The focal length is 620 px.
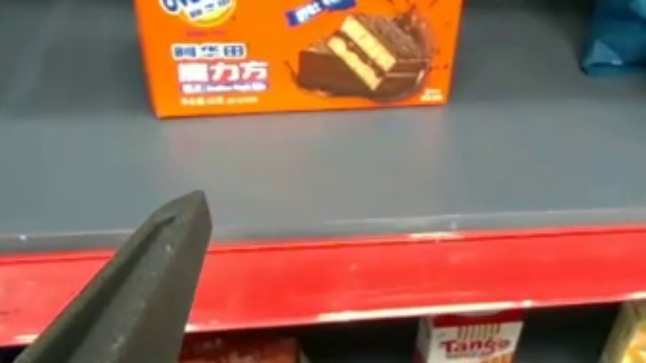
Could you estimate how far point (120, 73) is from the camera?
1.340 feet

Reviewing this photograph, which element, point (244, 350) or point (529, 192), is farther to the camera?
point (244, 350)

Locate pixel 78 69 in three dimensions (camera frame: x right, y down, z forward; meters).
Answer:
(-0.149, -0.069, 0.412)

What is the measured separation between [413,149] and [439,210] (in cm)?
5.6

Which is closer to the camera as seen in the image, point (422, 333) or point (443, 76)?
point (443, 76)

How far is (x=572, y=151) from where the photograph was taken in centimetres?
34.6

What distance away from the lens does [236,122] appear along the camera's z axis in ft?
1.191

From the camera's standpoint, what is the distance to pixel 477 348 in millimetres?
611

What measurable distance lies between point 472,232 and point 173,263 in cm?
21.8

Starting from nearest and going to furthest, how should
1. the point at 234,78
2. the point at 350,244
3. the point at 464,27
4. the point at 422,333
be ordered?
1. the point at 350,244
2. the point at 234,78
3. the point at 464,27
4. the point at 422,333

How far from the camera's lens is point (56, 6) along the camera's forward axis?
49.1cm

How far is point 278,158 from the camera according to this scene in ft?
1.101

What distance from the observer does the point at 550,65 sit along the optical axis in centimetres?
44.3

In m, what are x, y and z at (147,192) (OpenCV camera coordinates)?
(-0.083, 0.006, 0.309)

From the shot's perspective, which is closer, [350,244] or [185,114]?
[350,244]

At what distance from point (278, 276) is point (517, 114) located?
0.191 meters

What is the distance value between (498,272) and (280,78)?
0.163m

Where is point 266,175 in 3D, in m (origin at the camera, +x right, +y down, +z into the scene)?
(-0.027, -0.003, 0.323)

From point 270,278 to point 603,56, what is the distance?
30.6 centimetres

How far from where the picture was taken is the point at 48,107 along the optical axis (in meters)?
0.374

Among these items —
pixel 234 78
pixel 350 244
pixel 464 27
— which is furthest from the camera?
pixel 464 27

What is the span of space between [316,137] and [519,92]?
15.0 cm

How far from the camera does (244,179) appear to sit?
0.319 metres
